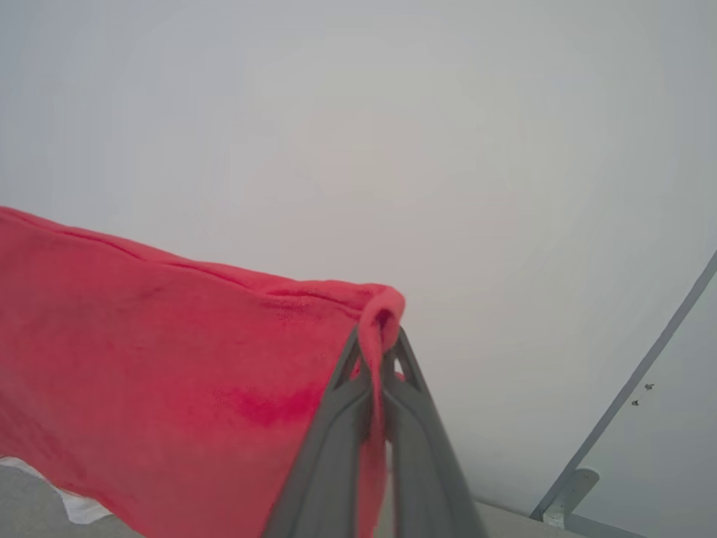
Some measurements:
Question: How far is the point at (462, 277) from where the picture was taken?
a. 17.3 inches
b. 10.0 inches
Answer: a.

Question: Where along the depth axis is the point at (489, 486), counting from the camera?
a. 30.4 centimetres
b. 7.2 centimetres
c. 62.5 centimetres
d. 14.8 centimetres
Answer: c.

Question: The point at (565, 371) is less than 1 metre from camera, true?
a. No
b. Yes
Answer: b.

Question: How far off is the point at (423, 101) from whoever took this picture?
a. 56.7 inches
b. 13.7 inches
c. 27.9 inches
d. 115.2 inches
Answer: b.

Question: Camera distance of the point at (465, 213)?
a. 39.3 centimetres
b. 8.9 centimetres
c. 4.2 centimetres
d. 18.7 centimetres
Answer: a.

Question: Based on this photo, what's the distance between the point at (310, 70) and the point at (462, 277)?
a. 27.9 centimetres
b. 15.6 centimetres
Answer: a.

